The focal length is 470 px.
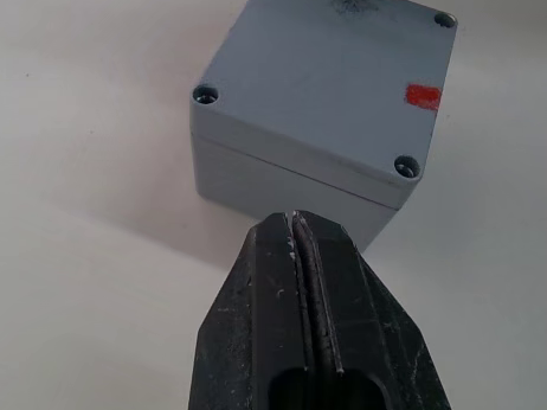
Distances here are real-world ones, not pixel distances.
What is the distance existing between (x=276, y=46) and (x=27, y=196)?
0.107 m

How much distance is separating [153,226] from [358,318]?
119 millimetres

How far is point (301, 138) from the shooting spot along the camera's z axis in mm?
129

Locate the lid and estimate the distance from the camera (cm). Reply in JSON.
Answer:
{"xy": [330, 82], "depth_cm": 14.0}

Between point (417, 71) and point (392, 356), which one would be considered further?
point (417, 71)

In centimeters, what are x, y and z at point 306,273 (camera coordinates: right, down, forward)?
(0.5, 1.1, 7.4)

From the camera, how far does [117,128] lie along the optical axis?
18.6 centimetres

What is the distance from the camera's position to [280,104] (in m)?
0.134

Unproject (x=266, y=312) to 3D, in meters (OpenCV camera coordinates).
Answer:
(-0.001, 0.015, 0.065)

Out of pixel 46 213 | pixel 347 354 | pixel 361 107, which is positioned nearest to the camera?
pixel 347 354

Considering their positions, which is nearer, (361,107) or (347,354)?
(347,354)

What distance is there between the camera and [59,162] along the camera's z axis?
0.579 feet

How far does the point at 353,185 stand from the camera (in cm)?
13.8

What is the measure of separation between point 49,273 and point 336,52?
12.2 cm

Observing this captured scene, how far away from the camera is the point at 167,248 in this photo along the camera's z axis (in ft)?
0.546

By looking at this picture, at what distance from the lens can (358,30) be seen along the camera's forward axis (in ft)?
0.503

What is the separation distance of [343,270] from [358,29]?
4.25 inches

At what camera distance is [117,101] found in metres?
0.192
